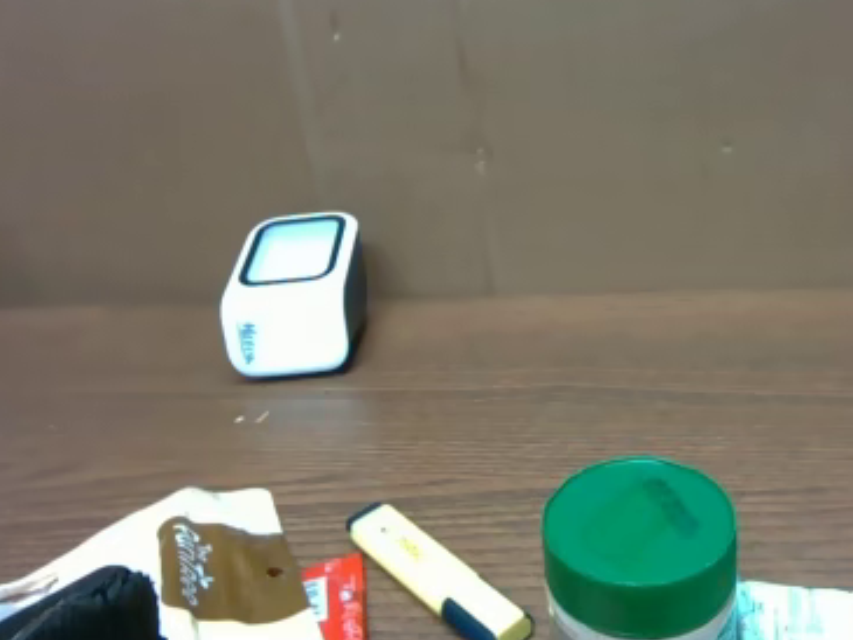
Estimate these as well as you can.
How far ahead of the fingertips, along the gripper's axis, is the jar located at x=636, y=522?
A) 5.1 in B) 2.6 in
A
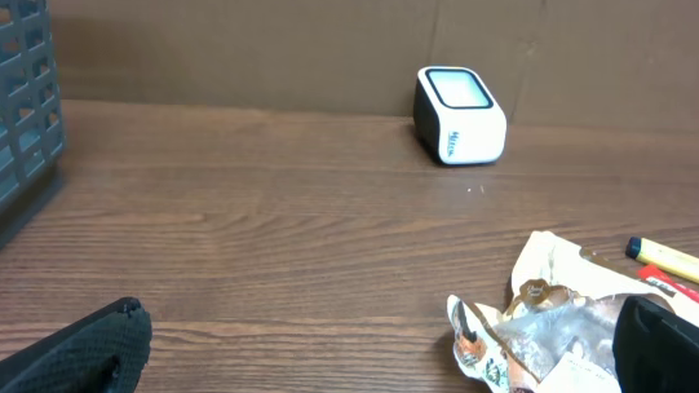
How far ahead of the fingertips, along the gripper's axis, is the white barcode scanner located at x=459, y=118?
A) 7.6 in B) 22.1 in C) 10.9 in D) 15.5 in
D
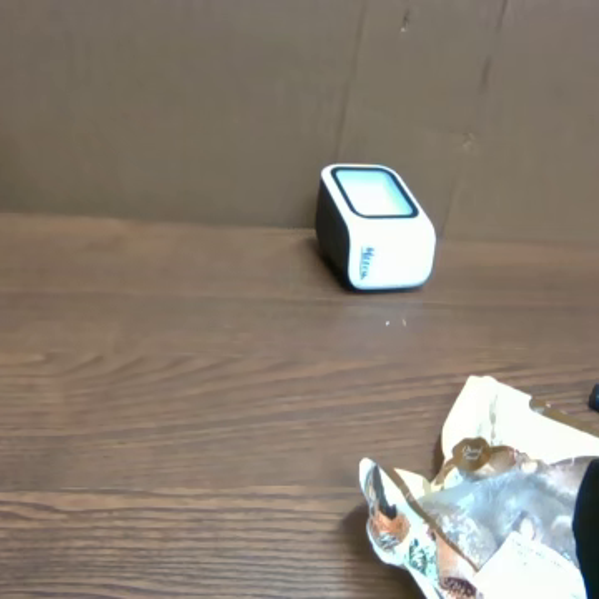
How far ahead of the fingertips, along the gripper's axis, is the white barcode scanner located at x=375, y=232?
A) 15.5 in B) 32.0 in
A
